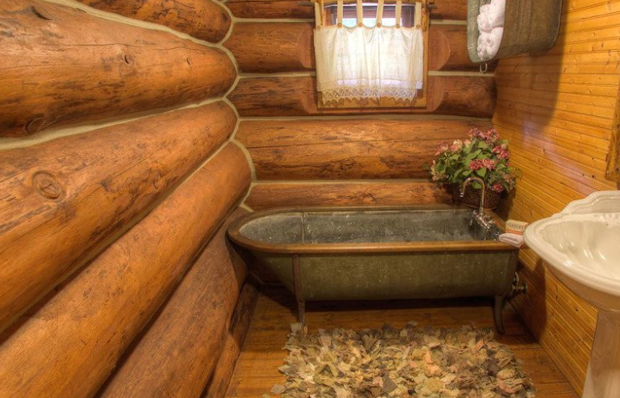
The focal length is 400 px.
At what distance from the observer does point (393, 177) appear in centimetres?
322

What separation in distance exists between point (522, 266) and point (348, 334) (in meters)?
1.28

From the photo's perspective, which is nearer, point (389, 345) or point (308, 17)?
point (389, 345)

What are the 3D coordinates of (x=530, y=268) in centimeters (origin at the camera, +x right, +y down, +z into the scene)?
(145, 46, 251)

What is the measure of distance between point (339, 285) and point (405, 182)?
1.15 metres

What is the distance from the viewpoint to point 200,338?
6.17 ft

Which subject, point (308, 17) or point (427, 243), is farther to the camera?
point (308, 17)

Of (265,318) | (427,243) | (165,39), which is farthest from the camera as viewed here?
(265,318)

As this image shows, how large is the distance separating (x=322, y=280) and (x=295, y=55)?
5.45 ft

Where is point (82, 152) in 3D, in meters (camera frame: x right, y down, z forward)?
(-0.68, -0.14, 1.28)

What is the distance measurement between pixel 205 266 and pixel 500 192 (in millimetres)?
2057

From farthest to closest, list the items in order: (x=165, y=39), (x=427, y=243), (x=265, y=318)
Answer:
(x=265, y=318) → (x=427, y=243) → (x=165, y=39)

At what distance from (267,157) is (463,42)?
1717mm

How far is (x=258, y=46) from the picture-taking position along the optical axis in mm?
3050

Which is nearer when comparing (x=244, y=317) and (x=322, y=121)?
(x=244, y=317)

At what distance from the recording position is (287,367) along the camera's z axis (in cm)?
233

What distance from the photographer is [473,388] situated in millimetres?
2072

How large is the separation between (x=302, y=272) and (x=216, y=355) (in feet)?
2.33

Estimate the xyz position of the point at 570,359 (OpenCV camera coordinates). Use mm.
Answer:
(1424, 878, 2054)

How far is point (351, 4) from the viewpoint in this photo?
2.97 metres

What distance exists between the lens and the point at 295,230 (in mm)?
3116

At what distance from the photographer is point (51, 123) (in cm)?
120

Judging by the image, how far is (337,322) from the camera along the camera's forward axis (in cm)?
276
